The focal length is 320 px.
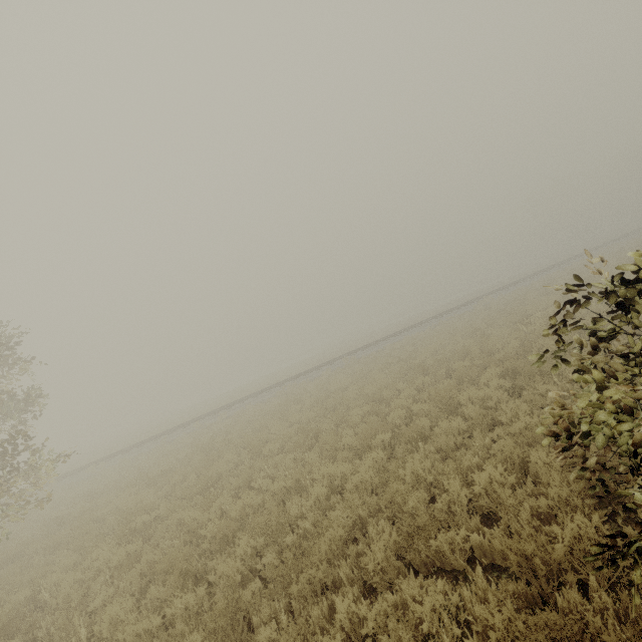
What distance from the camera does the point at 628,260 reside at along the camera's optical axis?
19.3m

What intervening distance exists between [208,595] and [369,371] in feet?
45.1

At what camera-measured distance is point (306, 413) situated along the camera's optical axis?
12.7 m

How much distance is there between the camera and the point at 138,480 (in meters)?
13.6

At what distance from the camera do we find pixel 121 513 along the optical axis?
395 inches

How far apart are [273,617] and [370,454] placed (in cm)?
305

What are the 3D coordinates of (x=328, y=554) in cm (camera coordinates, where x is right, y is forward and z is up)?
(10, 446, -324)

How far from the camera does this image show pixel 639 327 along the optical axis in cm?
265

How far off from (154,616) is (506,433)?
645 cm

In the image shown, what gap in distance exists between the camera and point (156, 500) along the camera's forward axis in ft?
32.9

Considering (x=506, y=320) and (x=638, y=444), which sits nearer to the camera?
(x=638, y=444)

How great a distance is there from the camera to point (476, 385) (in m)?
9.02

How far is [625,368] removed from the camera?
234cm

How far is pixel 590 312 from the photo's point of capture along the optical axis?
37.2ft

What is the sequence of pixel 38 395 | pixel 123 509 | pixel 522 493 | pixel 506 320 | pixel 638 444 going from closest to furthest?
pixel 638 444 → pixel 522 493 → pixel 123 509 → pixel 38 395 → pixel 506 320

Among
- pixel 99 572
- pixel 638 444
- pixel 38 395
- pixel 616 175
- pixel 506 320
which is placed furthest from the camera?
pixel 616 175

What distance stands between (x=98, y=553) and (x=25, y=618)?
1.46m

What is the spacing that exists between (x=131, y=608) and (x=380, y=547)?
14.2 feet

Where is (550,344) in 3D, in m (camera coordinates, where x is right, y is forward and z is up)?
(6.38, 8.94, -0.66)

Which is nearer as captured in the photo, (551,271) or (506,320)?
(506,320)

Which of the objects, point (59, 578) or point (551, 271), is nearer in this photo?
point (59, 578)

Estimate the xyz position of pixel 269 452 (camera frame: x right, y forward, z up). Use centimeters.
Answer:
(-168, 1041, -428)
